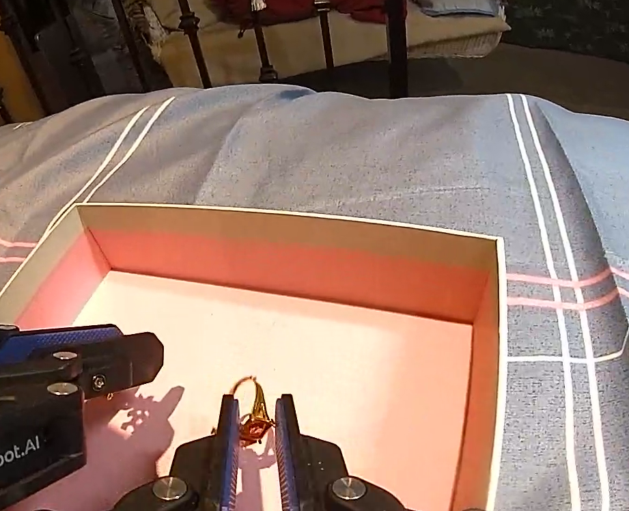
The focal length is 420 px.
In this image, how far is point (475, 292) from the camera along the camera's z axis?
0.528 feet

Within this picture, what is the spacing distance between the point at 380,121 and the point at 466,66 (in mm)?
1625

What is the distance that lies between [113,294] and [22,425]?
0.520 ft

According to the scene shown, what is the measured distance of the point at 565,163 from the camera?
239 mm

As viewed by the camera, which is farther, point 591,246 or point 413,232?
point 591,246

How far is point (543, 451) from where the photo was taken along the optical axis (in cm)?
12.8

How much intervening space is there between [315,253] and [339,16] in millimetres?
1130

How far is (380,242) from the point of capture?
159 millimetres

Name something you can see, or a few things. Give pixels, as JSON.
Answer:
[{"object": "gold ring", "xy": [253, 420]}]

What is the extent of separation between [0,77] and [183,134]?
26.77 inches

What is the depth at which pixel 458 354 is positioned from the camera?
16.5 centimetres

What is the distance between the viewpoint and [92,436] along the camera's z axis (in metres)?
0.149

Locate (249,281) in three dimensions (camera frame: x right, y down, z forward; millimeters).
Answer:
(-30, 12, 196)

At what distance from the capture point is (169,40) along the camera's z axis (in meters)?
1.131

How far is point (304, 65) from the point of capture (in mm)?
1109

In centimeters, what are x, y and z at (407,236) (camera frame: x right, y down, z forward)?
(3.5, -0.8, 15.4)

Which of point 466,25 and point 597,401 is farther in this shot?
point 466,25

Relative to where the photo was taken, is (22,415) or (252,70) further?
(252,70)
